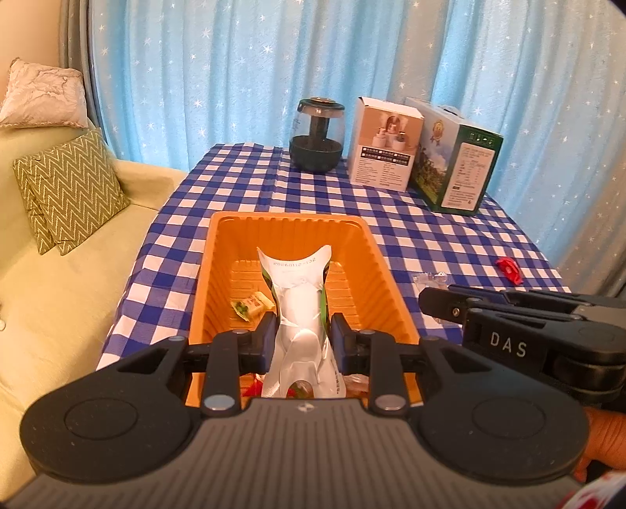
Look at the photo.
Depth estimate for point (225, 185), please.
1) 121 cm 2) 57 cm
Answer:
2)
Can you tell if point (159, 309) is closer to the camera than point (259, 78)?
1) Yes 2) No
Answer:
1)
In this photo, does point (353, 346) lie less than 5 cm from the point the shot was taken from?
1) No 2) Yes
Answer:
1)
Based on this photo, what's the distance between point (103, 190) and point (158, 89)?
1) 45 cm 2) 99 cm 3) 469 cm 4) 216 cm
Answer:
1)
